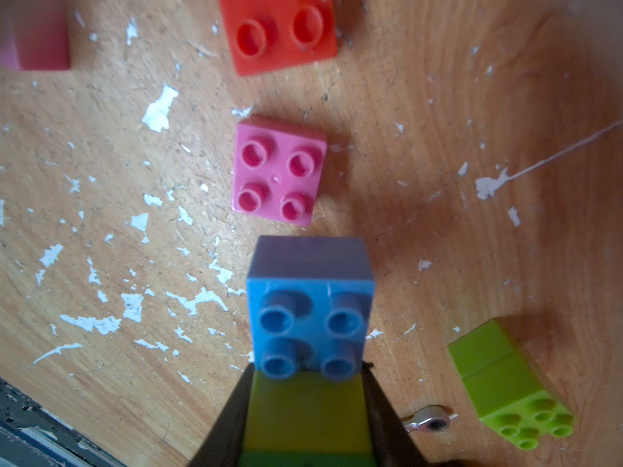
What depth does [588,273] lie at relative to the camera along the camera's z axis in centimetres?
13.2

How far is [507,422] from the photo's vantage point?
12.3cm

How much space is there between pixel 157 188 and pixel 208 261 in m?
0.041

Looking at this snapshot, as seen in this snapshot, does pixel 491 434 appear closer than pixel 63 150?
No

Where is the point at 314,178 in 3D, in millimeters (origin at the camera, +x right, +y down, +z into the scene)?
(1, -19, 94)

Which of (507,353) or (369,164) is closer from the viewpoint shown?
(369,164)

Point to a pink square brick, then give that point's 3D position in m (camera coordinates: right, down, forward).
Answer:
(278, 170), at (-0.012, -0.021, 0.094)

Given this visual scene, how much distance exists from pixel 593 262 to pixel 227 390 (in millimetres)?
226

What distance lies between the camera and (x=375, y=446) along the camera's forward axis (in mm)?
64

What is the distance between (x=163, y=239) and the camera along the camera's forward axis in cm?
13.2

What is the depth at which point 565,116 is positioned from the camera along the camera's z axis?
10.0cm

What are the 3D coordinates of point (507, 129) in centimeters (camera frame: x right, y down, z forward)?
(7.7, -3.8, 10.3)

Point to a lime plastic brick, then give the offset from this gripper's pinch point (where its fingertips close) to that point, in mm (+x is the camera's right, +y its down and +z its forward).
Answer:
(307, 412), offset (0, -6, -27)

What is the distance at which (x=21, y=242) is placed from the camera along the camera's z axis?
13.6 centimetres

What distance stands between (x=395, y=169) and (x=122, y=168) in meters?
0.120

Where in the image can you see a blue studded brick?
(311, 319)

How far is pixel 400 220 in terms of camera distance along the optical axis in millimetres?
123

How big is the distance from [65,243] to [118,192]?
0.047 metres

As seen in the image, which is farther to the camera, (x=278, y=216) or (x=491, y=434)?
(x=491, y=434)

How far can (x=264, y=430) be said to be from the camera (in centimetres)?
6.6
